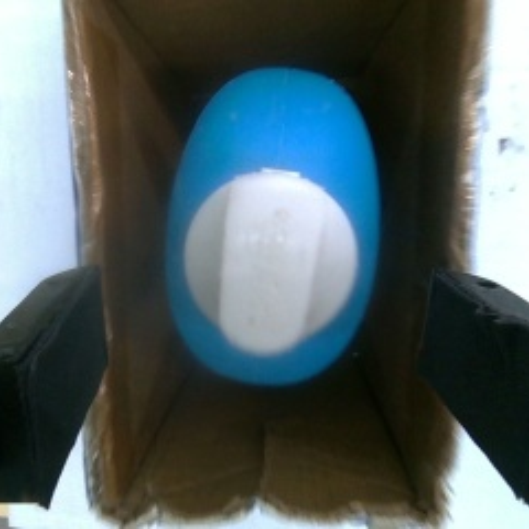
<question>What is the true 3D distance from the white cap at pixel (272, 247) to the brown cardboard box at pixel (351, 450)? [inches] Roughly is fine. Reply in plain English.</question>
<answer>The distance from the white cap at pixel (272, 247) to the brown cardboard box at pixel (351, 450) is 3 in.</answer>
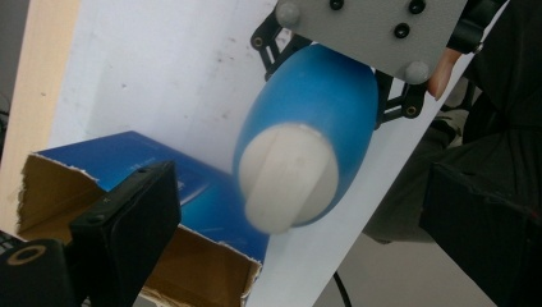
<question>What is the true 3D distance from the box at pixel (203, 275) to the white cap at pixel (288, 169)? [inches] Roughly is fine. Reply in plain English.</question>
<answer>The distance from the box at pixel (203, 275) to the white cap at pixel (288, 169) is 12 in.</answer>
